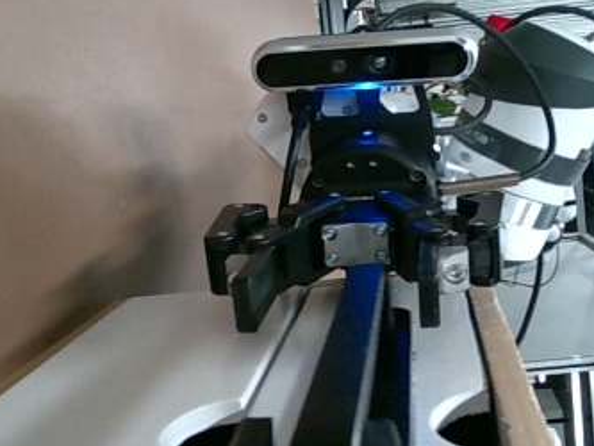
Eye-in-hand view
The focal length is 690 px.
the surface at <22, 322> observed depth: 32 centimeters
depth to the surface at <272, 363>: 28 centimeters
the handle at <366, 348> distance from lens: 17 centimeters
spatial distance the surface at <220, 231> to the handle at <366, 348>: 16 centimeters
the surface at <402, 432> camera range: 20 centimeters
